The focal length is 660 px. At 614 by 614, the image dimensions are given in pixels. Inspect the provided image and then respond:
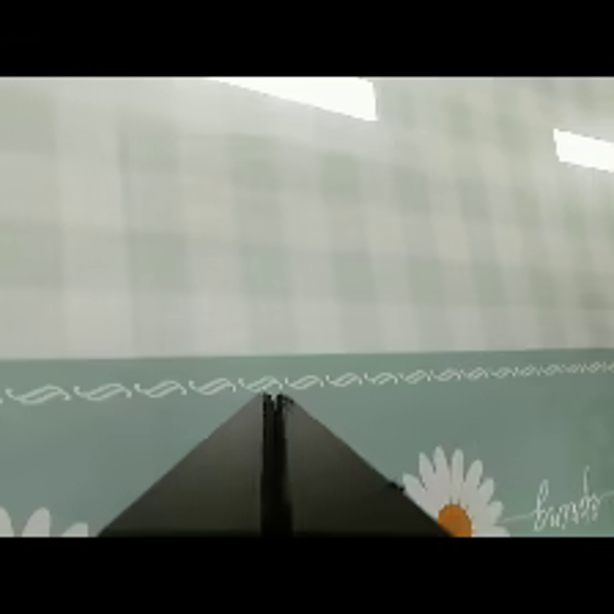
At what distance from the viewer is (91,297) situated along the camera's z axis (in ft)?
1.23

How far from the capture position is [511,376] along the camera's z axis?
564mm

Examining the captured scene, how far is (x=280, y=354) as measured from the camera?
0.44 m

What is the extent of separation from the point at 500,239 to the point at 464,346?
0.12 meters

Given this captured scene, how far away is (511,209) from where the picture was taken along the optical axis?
24.30 inches

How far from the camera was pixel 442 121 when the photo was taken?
1.936 ft

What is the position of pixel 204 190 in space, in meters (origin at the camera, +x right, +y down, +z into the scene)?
(-0.054, -0.084, 0.432)

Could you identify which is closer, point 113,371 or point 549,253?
point 113,371

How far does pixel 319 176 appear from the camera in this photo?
0.49 metres

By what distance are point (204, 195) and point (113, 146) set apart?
0.211 ft

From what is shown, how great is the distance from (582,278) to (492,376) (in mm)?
189

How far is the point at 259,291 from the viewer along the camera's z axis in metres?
0.44

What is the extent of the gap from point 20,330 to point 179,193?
5.28 inches

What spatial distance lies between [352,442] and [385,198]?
19.8 cm

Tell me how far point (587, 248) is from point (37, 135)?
1.789 ft

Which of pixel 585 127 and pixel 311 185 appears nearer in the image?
pixel 311 185

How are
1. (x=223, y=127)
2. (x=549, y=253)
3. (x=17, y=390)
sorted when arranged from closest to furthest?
(x=17, y=390), (x=223, y=127), (x=549, y=253)

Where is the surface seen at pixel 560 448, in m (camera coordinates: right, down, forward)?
(0.241, 0.115, 0.579)

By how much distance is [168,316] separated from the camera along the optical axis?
398mm

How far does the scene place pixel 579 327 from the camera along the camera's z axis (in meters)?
0.64

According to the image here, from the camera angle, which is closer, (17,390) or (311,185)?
(17,390)

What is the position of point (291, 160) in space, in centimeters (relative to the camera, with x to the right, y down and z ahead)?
(0.4, -11.5, 48.0)

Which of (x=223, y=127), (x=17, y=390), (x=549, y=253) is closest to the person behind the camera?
(x=17, y=390)
